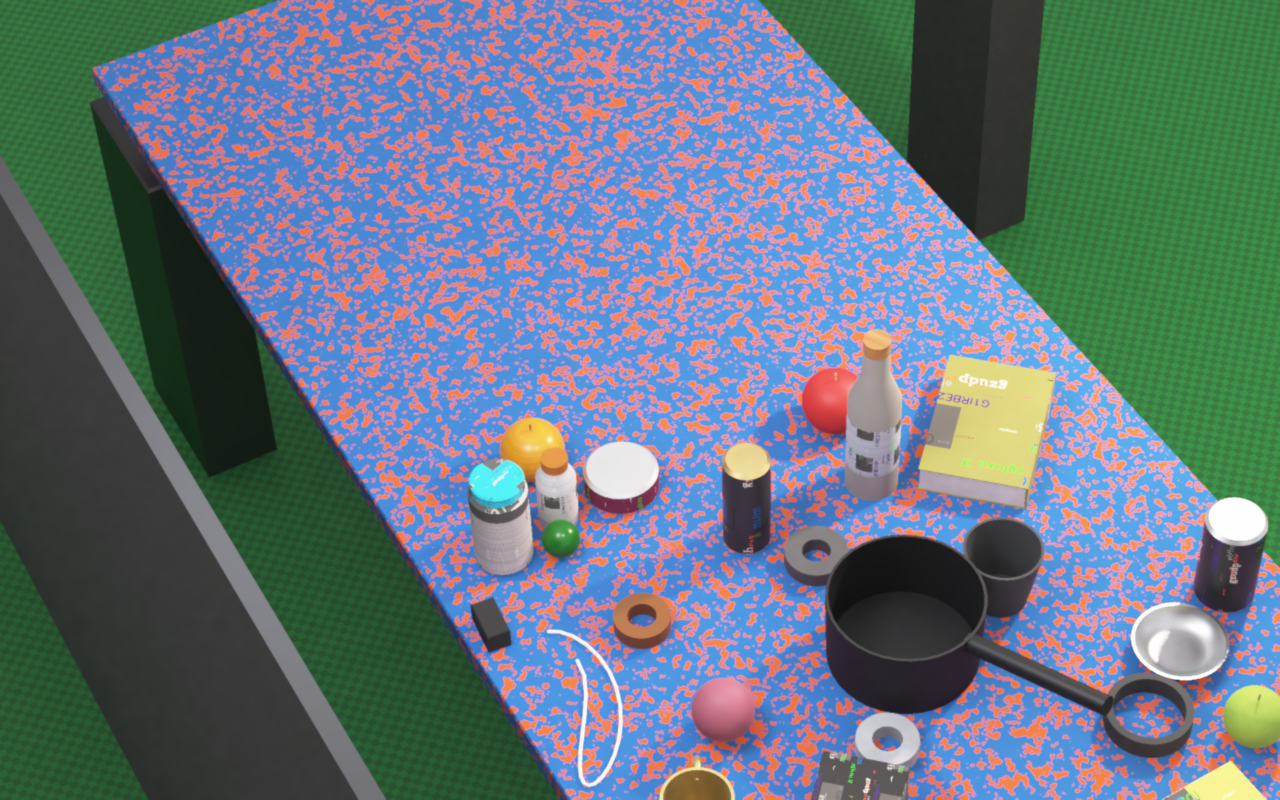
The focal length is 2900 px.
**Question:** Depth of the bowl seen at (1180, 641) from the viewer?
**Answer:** 3.11 m

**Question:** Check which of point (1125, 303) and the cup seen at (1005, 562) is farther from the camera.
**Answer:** point (1125, 303)

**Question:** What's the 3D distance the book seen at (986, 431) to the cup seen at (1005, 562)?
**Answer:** 0.18 m

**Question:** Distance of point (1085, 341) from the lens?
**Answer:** 4.37 m

